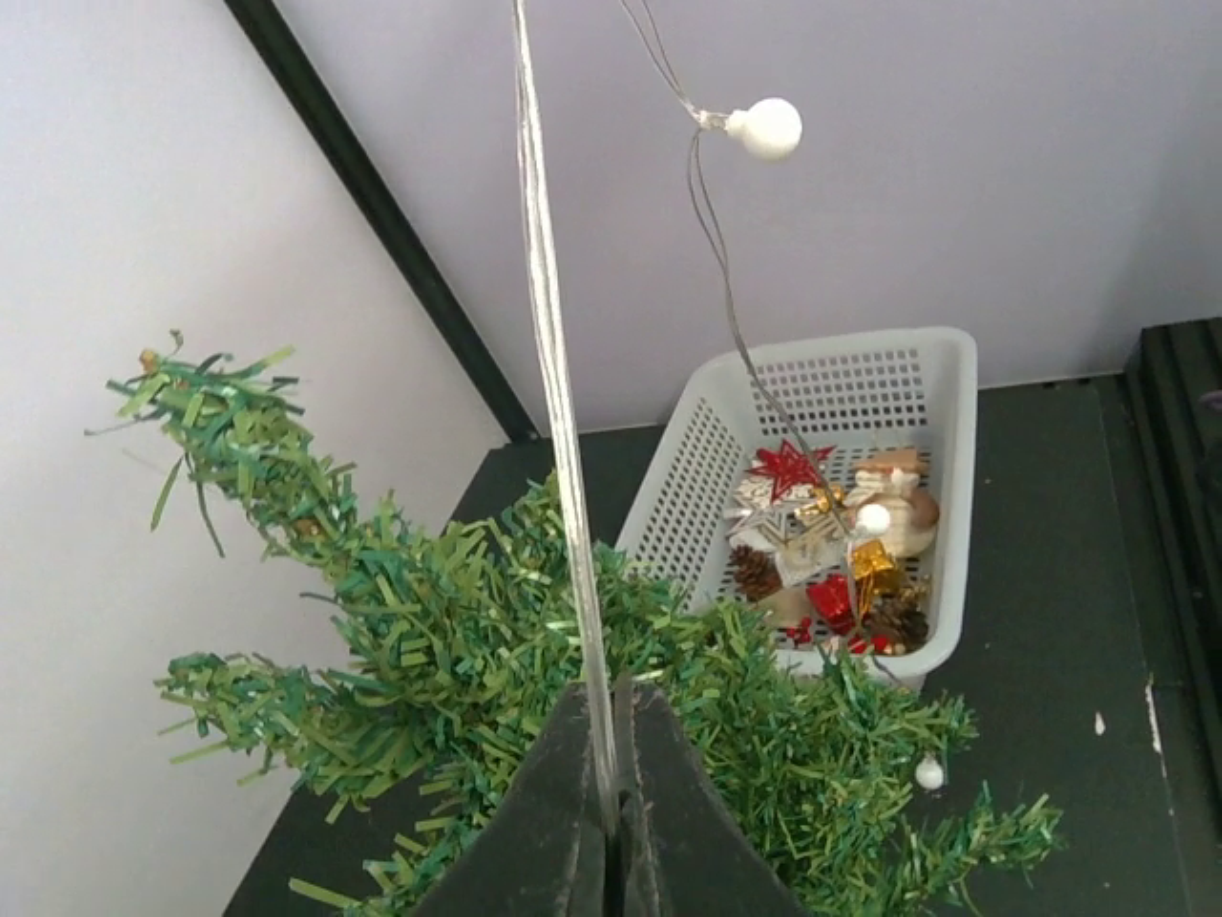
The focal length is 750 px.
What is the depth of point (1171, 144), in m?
0.593
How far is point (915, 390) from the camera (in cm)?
69.3
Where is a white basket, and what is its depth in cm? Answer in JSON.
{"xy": [881, 390], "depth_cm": 70.7}
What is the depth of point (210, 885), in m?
0.646
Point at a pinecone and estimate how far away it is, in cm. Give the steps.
Pixel: (757, 577)
Edges: (742, 547), (767, 596)
Size in the image = √((767 - 742)² + (596 - 547)²) = 55 px
Physical size ≈ 4.7 cm
Distance = focal length · physical size / size in the image = 750 · 4.7 / 55 = 64.1 cm
